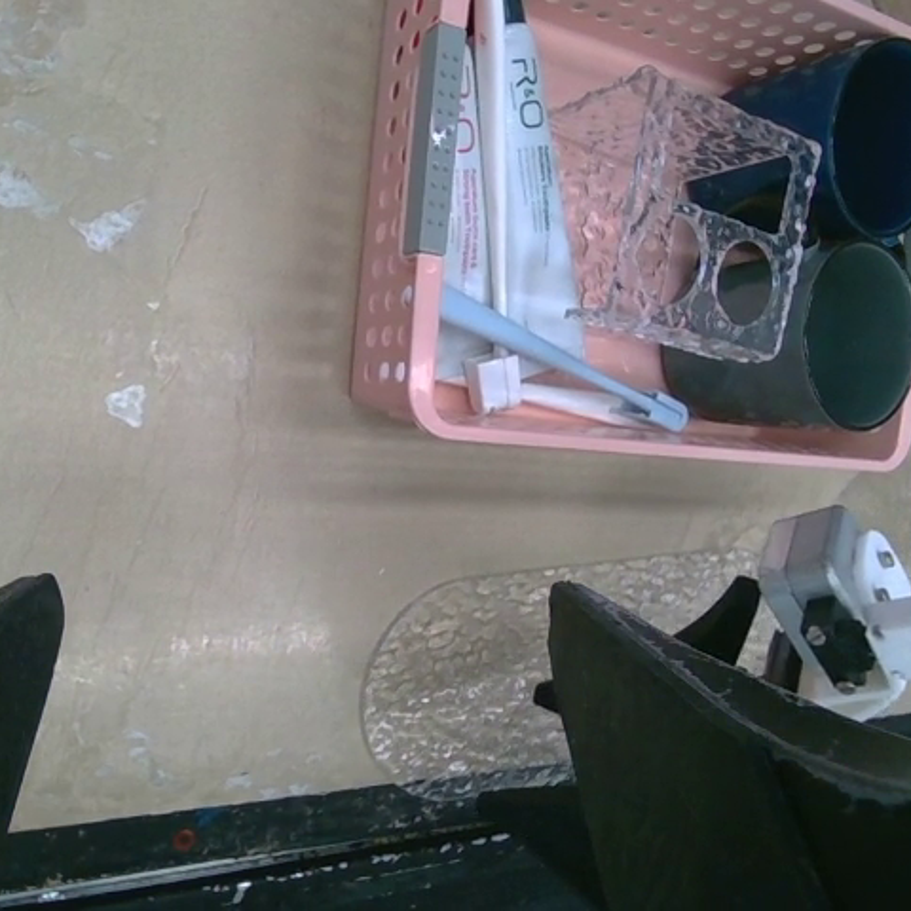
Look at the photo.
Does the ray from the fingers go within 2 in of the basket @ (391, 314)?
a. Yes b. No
b. No
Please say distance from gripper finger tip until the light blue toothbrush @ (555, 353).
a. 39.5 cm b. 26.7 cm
b. 26.7 cm
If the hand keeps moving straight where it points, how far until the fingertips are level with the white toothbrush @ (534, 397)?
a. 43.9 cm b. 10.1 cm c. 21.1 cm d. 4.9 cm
c. 21.1 cm
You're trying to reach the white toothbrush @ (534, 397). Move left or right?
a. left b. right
b. right
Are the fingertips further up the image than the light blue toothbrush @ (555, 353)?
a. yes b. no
b. no
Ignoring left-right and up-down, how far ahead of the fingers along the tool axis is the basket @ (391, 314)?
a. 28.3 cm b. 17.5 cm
b. 17.5 cm
